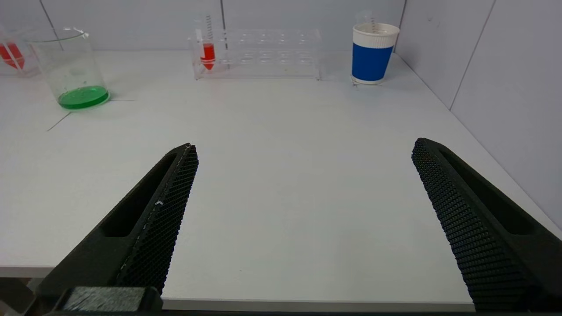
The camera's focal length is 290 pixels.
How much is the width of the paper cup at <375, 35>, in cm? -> 6.4 centimeters
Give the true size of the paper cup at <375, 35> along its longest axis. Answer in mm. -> 110 millimeters
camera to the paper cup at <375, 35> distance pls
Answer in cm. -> 45.9 centimeters
